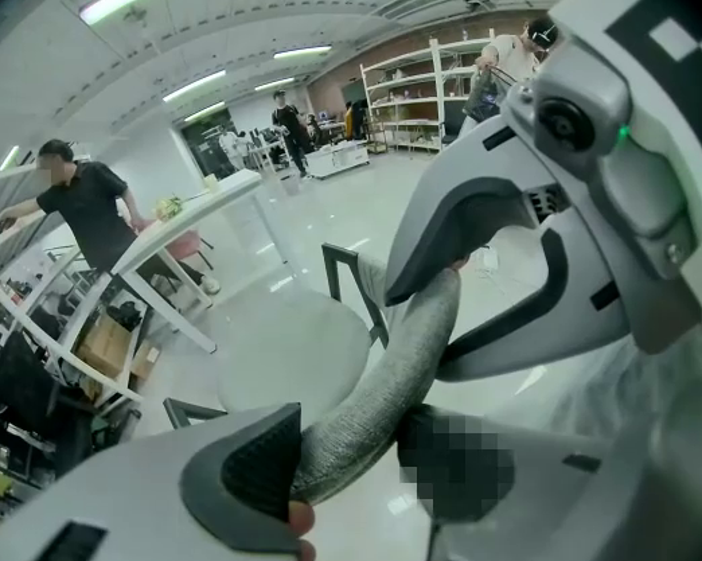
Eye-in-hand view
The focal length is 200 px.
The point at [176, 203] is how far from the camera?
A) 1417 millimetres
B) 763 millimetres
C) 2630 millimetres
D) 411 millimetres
B)
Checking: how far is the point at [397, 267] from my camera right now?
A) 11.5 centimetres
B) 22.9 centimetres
A)
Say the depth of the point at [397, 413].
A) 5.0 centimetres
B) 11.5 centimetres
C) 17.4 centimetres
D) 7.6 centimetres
D)
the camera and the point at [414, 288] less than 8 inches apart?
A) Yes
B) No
A)
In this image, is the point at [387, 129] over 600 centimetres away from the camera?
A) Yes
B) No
B)
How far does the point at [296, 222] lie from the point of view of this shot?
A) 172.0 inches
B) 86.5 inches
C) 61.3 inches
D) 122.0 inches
B)
